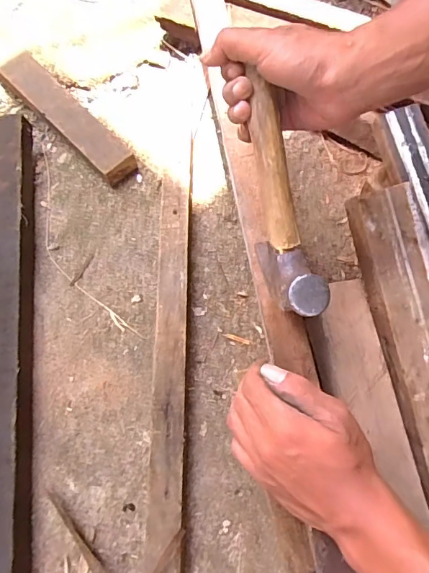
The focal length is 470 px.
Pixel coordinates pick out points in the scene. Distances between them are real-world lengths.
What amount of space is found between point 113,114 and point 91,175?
0.111 metres

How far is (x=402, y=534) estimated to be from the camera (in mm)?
304

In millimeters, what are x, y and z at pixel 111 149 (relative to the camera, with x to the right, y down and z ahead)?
(-130, -173, 579)

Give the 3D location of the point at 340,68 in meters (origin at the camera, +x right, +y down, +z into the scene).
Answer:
(0.087, -0.149, 0.306)

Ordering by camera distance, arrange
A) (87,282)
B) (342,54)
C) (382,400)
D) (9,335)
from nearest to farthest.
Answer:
1. (342,54)
2. (382,400)
3. (9,335)
4. (87,282)

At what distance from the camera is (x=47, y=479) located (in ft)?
1.595

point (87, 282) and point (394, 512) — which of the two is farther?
point (87, 282)

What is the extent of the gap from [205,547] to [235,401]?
16.7 centimetres

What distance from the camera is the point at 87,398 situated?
508 mm

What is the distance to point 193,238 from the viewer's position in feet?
1.861

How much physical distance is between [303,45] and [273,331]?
234mm

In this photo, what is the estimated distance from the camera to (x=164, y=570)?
0.429 m

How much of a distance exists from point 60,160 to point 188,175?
0.185 meters

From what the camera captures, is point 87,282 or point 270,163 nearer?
point 270,163

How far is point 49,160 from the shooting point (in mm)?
623

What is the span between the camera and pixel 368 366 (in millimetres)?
446

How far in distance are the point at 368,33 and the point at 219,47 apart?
10.5 cm

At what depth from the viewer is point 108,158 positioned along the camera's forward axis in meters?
0.573

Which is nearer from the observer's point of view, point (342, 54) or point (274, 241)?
point (342, 54)

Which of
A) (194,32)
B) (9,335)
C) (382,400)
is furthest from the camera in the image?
(194,32)

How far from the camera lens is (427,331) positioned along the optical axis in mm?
426

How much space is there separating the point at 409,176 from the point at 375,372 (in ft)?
0.666

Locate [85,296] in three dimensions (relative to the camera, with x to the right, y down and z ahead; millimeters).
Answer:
(-149, 10, 548)
